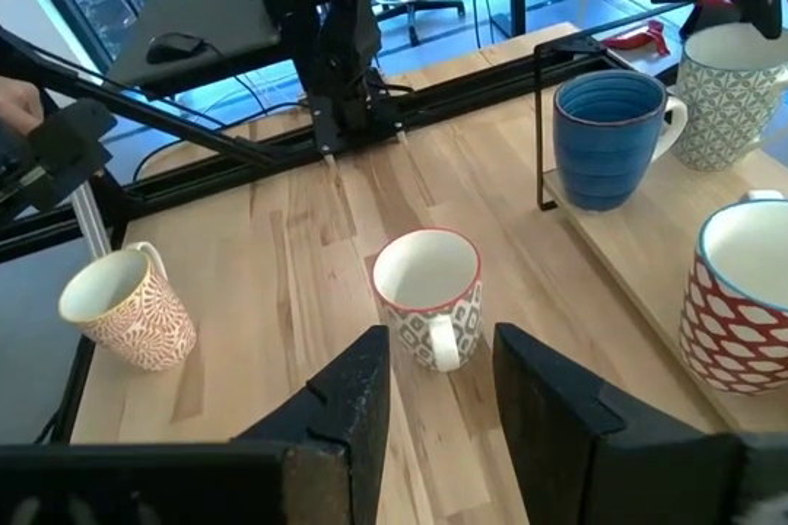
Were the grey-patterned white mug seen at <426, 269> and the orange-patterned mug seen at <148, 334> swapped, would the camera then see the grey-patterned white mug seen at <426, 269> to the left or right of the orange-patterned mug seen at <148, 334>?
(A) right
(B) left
(B)
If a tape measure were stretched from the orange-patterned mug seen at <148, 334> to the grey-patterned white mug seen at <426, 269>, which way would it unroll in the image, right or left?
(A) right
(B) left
(A)
